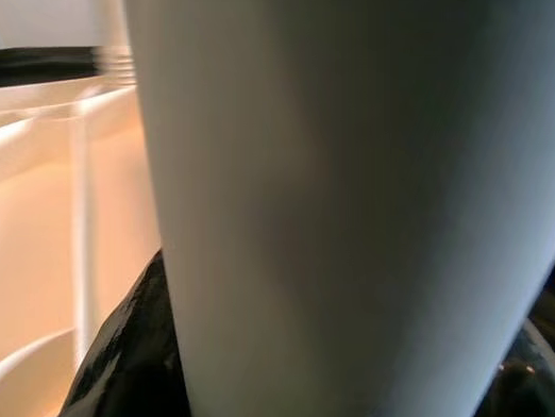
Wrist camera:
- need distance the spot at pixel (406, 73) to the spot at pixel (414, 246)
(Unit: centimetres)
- Roughly 1.9 cm in a straight line.
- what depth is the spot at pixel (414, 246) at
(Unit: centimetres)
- 5.0 cm, roughly.
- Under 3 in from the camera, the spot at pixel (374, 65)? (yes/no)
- Yes
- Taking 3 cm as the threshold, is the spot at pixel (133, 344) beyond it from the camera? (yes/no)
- Yes
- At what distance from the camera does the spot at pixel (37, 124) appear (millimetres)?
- Depth: 232 mm.
